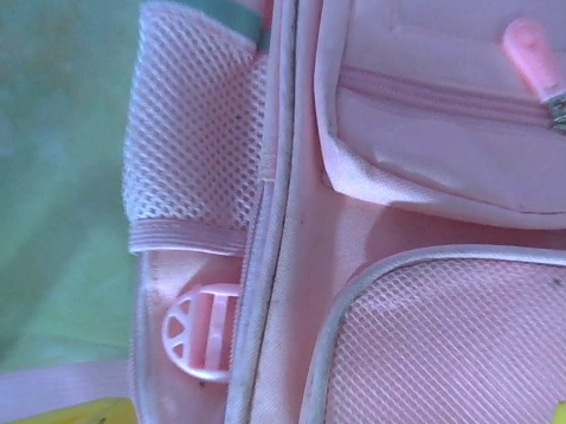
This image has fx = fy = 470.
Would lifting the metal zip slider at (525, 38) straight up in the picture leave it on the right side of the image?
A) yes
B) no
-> A
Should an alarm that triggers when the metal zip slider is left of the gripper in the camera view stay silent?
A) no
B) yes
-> B
